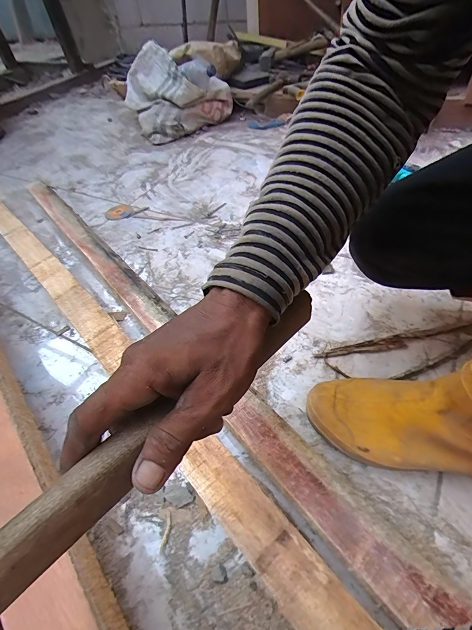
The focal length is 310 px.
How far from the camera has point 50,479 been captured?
292mm

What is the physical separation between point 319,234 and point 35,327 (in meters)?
0.536

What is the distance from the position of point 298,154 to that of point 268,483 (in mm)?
348

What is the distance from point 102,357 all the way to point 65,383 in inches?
3.07

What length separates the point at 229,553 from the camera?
0.329 meters

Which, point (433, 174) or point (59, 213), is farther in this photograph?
point (59, 213)

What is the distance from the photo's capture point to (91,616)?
0.217m

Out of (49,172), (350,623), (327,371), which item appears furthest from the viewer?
(49,172)

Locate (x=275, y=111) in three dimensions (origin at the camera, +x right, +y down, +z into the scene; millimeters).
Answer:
(154, -799, 1221)

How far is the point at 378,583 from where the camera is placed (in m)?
0.270

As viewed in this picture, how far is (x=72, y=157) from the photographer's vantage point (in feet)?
3.442

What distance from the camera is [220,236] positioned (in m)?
0.716

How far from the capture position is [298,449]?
0.352 meters

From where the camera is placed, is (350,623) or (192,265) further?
(192,265)

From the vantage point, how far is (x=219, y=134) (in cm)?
116.6

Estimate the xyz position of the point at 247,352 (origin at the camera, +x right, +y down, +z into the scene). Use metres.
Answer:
(0.007, 0.024, 0.194)

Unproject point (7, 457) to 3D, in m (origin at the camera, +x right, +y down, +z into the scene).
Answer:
(-0.212, 0.132, 0.289)

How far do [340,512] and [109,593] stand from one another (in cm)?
21.5

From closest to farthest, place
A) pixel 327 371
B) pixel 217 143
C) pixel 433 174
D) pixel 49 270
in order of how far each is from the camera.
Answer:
pixel 433 174
pixel 327 371
pixel 49 270
pixel 217 143

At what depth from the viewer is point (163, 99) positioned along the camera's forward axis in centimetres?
116.1

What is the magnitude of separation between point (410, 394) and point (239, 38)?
1908 millimetres

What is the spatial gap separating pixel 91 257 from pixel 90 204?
308 millimetres

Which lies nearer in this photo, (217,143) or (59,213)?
(59,213)
